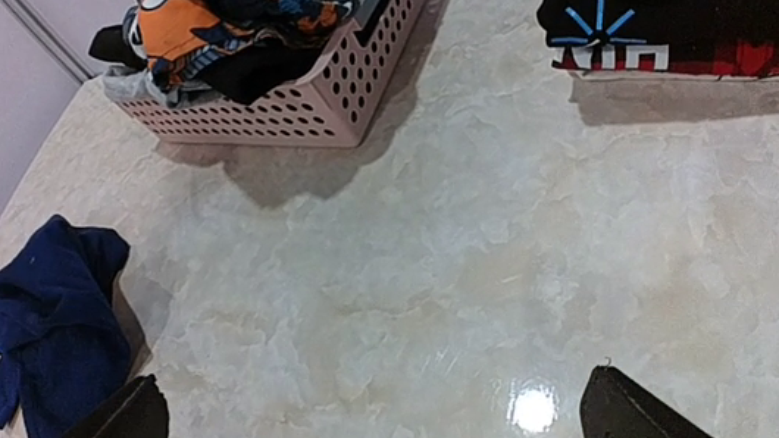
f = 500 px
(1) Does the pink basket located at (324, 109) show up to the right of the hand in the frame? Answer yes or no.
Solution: no
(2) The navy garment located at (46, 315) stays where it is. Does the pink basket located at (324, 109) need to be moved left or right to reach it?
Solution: left
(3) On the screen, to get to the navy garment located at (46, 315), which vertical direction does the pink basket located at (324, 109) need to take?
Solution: down
